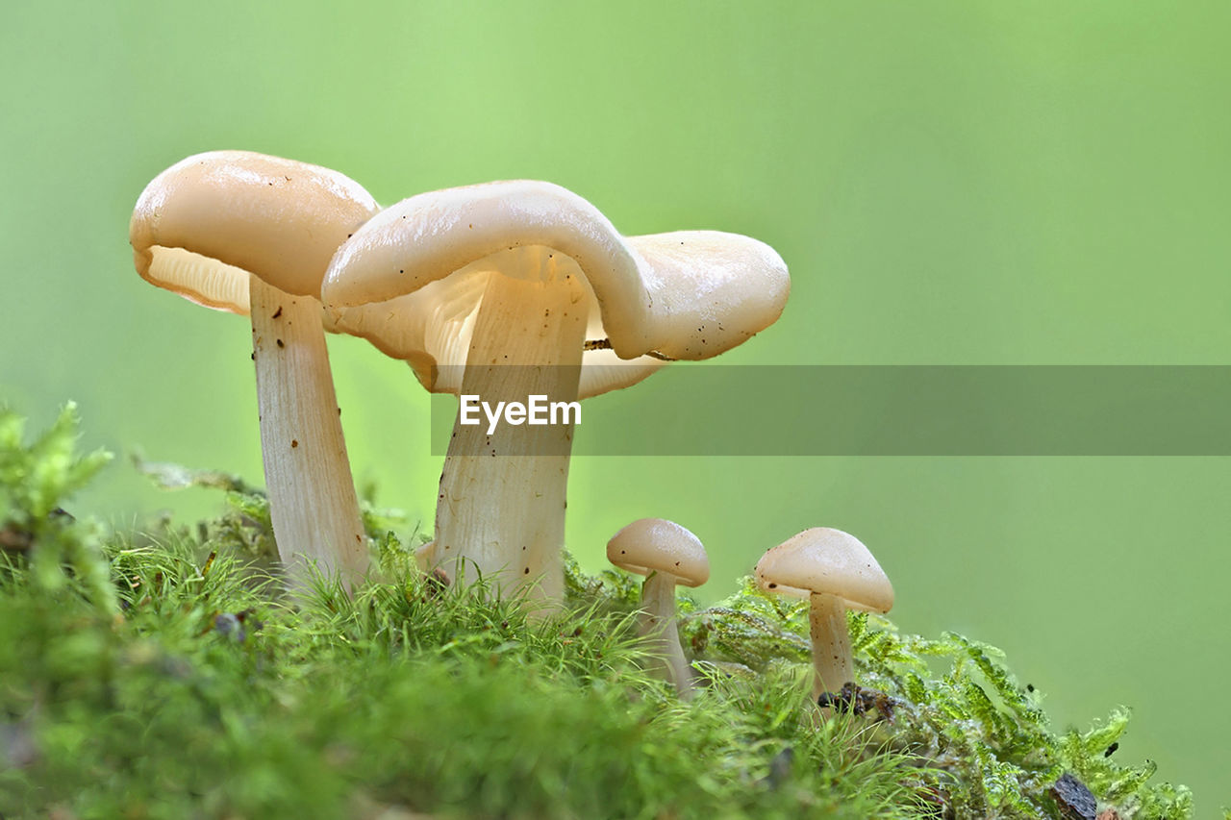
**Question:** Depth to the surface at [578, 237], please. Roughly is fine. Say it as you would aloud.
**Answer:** Ten centimetres.

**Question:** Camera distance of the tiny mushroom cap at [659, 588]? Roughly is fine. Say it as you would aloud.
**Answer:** Fourteen centimetres.

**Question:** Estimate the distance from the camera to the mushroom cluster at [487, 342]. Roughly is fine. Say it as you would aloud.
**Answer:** Thirteen centimetres.

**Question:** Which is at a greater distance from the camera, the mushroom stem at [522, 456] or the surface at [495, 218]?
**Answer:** The mushroom stem at [522, 456].

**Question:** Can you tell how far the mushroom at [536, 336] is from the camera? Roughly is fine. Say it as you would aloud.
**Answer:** Thirteen centimetres.

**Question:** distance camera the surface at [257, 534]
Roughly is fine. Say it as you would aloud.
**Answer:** Sixteen centimetres.

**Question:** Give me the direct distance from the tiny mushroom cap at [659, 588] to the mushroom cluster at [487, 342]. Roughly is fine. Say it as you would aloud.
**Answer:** Four centimetres.

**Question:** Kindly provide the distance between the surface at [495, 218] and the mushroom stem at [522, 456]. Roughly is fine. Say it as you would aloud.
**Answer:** Four centimetres.

